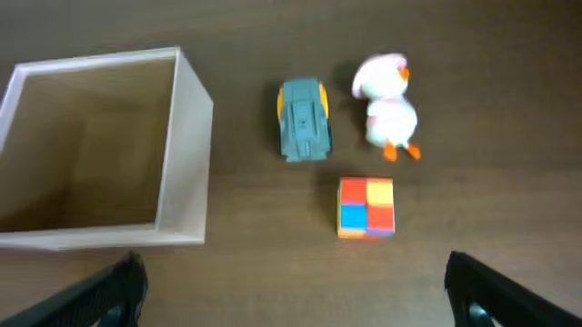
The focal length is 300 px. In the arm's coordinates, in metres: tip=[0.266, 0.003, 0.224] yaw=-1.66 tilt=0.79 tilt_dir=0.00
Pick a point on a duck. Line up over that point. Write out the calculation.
Duck: at (383, 74)
Going straight down, the gripper lands at: (308, 273)
Gap right in the picture: about 0.087 m
Gap up in the picture: about 0.207 m
Picture right, in the arm's axes = (cos(yaw), sin(yaw)) = (cos(-1.66), sin(-1.66)) = (-0.089, -0.996)
Picture up, in the arm's axes = (-sin(yaw), cos(yaw)) = (0.996, -0.089)
Move = gap right * picture right + gap up * picture up = 0.087 * (-0.089, -0.996) + 0.207 * (0.996, -0.089) = (0.198, -0.105) m
New position = tip + move = (0.266, 0.003) + (0.198, -0.105) = (0.464, -0.102) m
Distance to move = sqrt(0.198^2 + (-0.105)^2) = 0.224 m
Lined up already (within 0.02 m)? 0.224 >= 0.02, so no
